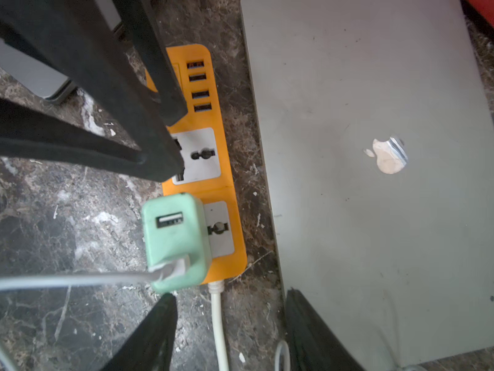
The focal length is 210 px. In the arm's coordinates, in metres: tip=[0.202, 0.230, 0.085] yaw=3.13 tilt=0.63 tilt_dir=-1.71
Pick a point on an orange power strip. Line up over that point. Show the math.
Orange power strip: at (224, 266)
Where the gripper would land: (226, 276)
Offset right in the image ~ -0.001 m
Offset up in the image ~ 0.006 m
Image right, in the arm's axes = (cos(yaw), sin(yaw)) = (cos(3.13), sin(3.13)) = (-1.000, 0.012)
Image up, in the arm's axes = (-sin(yaw), cos(yaw)) = (-0.012, -1.000)
Move = offset right * image right + offset up * image up = -0.001 * (-1.000, 0.012) + 0.006 * (-0.012, -1.000) = (0.001, -0.006) m
Goal = tip + move = (0.202, 0.230) + (0.001, -0.006) = (0.203, 0.224) m
Distance to move = sqrt(0.001**2 + (-0.006)**2) = 0.006 m
Lined up before moving (within 0.02 m)? 0.006 < 0.02, so yes
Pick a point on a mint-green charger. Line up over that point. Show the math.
Mint-green charger: at (175, 237)
Where the gripper would land: (226, 276)
Offset right in the image ~ -0.026 m
Offset up in the image ~ 0.027 m
Image right, in the arm's axes = (cos(yaw), sin(yaw)) = (cos(3.13), sin(3.13)) = (-1.000, 0.012)
Image up, in the arm's axes = (-sin(yaw), cos(yaw)) = (-0.012, -1.000)
Move = offset right * image right + offset up * image up = -0.026 * (-1.000, 0.012) + 0.027 * (-0.012, -1.000) = (0.026, -0.027) m
Goal = tip + move = (0.202, 0.230) + (0.026, -0.027) = (0.228, 0.203) m
Distance to move = sqrt(0.026**2 + (-0.027)**2) = 0.037 m
Lined up before moving (within 0.02 m)? 0.037 >= 0.02, so no
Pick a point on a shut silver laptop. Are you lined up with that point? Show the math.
Shut silver laptop: at (385, 224)
Where the gripper would land: (226, 276)
Offset right in the image ~ 0.130 m
Offset up in the image ~ 0.032 m
Image right, in the arm's axes = (cos(yaw), sin(yaw)) = (cos(3.13), sin(3.13)) = (-1.000, 0.012)
Image up, in the arm's axes = (-sin(yaw), cos(yaw)) = (-0.012, -1.000)
Move = offset right * image right + offset up * image up = 0.130 * (-1.000, 0.012) + 0.032 * (-0.012, -1.000) = (-0.130, -0.030) m
Goal = tip + move = (0.202, 0.230) + (-0.130, -0.030) = (0.072, 0.200) m
Distance to move = sqrt((-0.130)**2 + (-0.030)**2) = 0.133 m
Lined up (within 0.02 m)? 0.133 >= 0.02, so no
